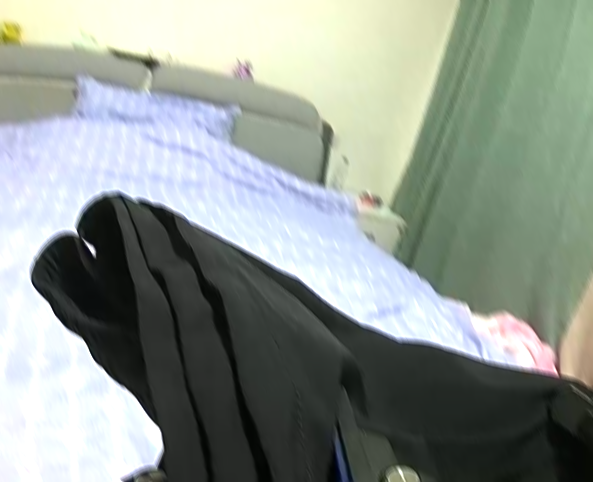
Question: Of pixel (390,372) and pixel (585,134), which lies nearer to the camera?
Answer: Pixel (390,372)

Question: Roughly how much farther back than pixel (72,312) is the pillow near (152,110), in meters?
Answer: 1.49m

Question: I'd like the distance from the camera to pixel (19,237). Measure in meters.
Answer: 0.70m

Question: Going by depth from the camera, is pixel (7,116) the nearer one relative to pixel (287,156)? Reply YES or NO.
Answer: YES

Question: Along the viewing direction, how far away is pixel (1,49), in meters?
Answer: 1.42m

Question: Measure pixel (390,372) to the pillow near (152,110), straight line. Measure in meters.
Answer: 1.67m

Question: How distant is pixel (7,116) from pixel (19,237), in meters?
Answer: 1.08m

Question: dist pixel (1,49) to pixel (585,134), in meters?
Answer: 2.52m

